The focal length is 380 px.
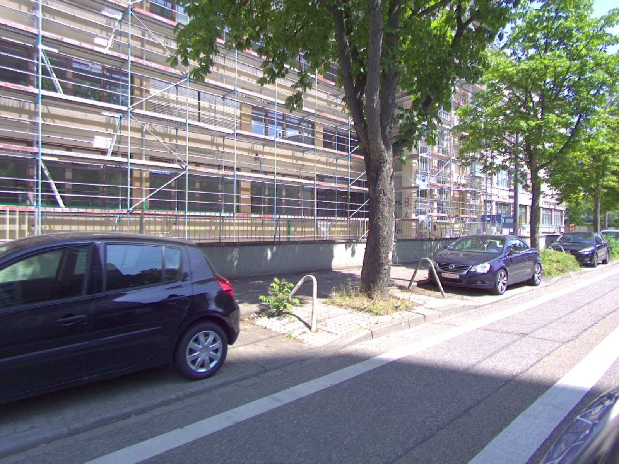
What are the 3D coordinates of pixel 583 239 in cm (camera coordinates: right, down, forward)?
(1183, 32, 1766)

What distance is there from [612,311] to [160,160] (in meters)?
17.0

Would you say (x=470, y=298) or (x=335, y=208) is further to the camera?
(x=335, y=208)

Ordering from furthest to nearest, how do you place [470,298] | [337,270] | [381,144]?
1. [337,270]
2. [470,298]
3. [381,144]

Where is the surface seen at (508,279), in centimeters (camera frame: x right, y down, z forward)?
(487, 112, 988)

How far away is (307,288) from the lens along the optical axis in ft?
29.4

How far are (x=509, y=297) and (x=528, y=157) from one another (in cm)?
920

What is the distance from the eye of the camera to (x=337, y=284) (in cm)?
969

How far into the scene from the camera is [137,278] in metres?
3.61

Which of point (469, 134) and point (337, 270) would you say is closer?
point (337, 270)

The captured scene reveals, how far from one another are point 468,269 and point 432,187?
66.4ft

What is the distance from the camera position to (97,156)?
559 inches

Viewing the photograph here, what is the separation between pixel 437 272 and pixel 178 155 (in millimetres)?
13687

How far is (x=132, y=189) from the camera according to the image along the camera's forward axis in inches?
657

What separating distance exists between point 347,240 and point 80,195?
1646cm

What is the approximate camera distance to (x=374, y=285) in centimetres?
740

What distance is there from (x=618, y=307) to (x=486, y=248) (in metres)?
3.76

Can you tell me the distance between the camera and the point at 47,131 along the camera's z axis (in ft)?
46.3

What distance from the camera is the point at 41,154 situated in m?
12.9

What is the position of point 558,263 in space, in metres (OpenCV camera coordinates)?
(8.68, 1.05, 14.20)

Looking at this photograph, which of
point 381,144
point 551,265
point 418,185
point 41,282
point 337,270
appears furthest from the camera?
point 418,185

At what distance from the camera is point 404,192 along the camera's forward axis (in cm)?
2715

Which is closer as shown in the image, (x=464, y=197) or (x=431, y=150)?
(x=431, y=150)
